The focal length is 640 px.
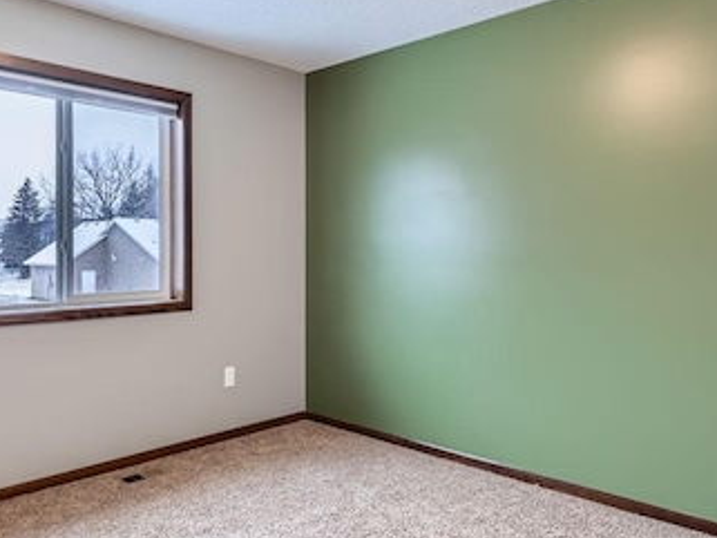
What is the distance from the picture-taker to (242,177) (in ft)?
12.5

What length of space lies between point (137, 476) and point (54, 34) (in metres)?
2.19

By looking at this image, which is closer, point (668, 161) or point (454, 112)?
point (668, 161)

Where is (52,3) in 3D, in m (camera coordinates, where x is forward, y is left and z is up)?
(2.81, 1.46, 1.27)

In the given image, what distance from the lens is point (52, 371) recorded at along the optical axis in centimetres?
284

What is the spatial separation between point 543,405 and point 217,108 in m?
2.36

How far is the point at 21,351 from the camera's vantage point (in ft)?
8.92

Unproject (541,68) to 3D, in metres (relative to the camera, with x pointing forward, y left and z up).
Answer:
(3.29, -0.84, 0.97)

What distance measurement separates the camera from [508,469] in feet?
11.2

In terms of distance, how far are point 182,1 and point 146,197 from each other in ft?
3.53

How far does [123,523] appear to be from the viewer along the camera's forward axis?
8.21ft

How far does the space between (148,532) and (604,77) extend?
2.79m

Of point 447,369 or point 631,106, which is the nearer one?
point 631,106

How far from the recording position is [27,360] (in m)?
2.74

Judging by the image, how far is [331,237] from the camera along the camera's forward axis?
163 inches

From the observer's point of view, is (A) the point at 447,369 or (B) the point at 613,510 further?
(A) the point at 447,369

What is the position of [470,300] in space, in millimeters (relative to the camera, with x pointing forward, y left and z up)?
(3562, -556, -167)

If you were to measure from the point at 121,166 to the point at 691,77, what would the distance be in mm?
2655

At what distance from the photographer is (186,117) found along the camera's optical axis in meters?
3.45

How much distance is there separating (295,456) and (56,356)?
4.57 feet

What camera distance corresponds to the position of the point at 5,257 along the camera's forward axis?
2767mm
